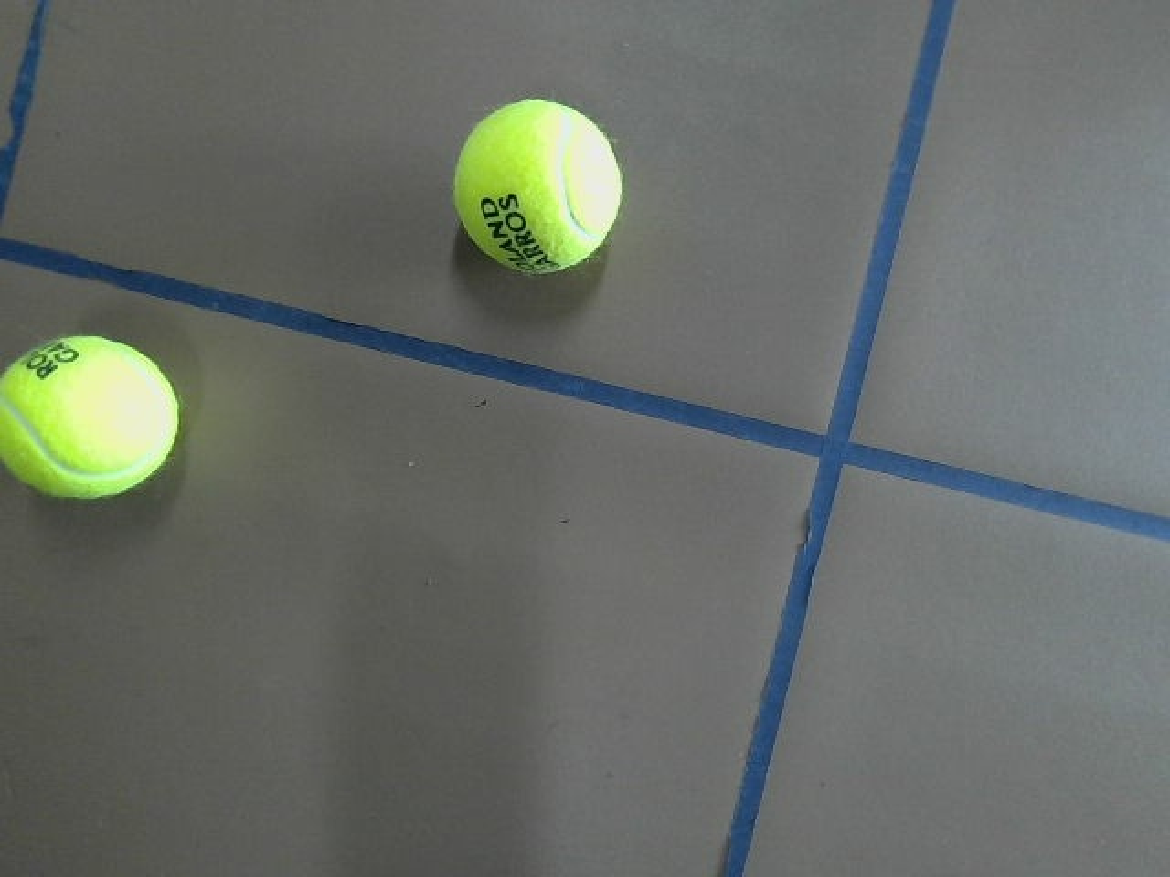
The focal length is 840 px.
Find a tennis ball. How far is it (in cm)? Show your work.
Position in the image: (86, 406)
Edge pixels: (88, 337), (88, 497)
Size in the image = 497 − 337 = 160 px
Actual size ≈ 6.5 cm
Distance = focal length × actual size ÷ size in the image = 840 × 6.5 ÷ 160 = 34.1 cm
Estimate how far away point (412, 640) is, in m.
0.382
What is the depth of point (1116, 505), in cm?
37.5
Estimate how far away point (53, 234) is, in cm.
39.0
